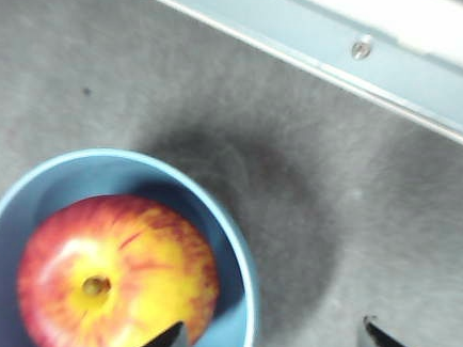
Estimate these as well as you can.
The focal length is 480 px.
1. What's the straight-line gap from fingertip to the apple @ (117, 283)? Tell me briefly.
Distance from the claw tips to the apple @ (117, 283) is estimated at 7.2 centimeters.
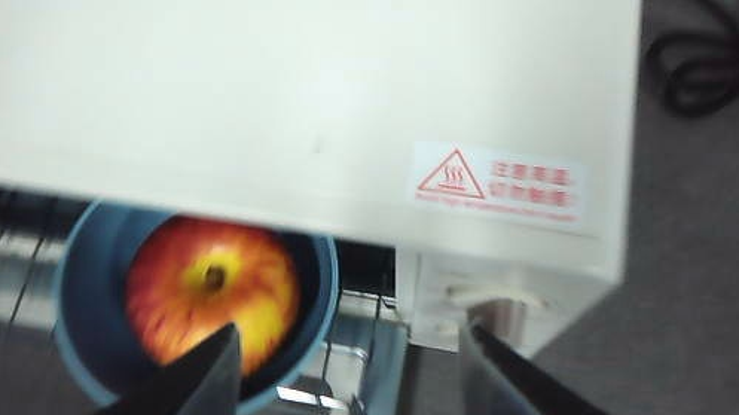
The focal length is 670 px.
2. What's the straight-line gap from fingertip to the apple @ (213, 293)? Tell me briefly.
Distance from the claw tips to the apple @ (213, 293) is estimated at 14.5 centimeters.
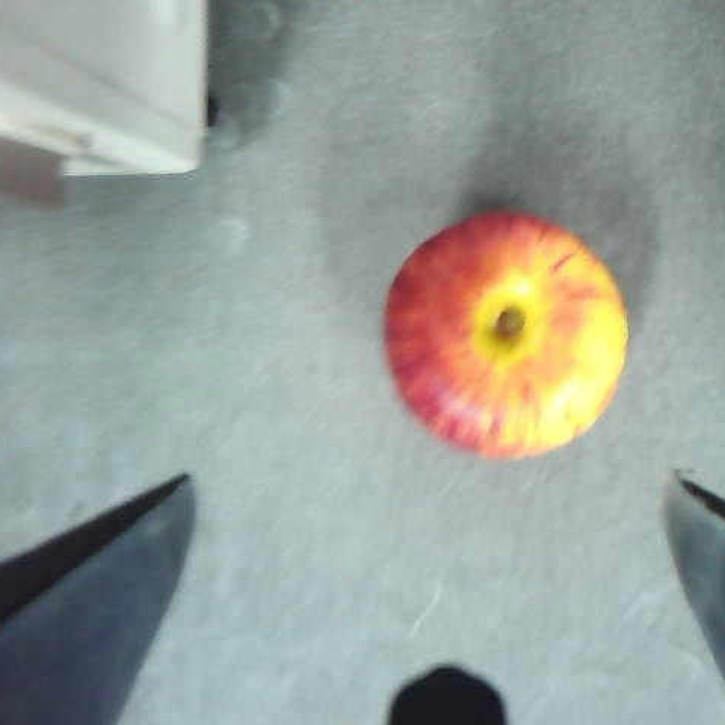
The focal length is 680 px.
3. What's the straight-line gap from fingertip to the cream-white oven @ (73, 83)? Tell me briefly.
Distance from the claw tips to the cream-white oven @ (73, 83) is estimated at 13.4 centimeters.
